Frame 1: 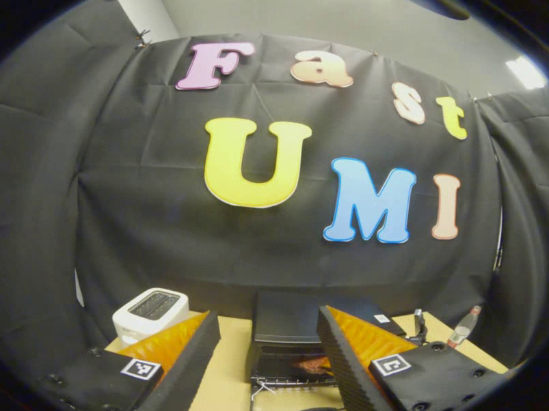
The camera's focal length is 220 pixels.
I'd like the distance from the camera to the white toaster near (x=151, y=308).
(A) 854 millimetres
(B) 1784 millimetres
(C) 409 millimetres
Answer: C
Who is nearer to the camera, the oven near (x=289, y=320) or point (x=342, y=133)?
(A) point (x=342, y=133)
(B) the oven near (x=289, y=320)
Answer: B
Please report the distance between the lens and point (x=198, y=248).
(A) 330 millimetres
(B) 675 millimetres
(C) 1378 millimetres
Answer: B
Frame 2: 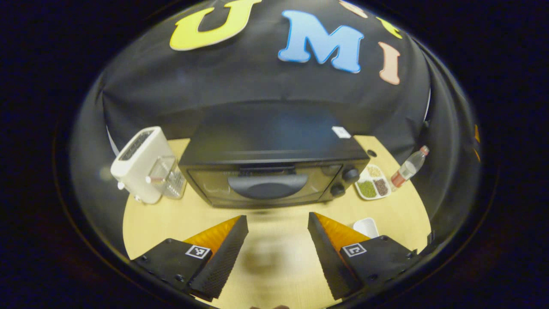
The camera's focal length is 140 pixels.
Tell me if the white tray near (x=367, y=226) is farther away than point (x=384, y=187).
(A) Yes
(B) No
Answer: B
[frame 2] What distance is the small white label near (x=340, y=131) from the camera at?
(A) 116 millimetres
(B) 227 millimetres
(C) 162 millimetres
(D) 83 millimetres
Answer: B
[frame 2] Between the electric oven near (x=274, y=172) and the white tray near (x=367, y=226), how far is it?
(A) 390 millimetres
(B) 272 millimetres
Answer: B
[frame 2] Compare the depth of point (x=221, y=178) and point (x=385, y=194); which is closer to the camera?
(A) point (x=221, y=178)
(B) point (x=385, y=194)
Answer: A
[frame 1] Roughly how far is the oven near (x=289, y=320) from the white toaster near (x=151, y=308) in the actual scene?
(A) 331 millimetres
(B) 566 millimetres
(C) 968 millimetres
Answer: A
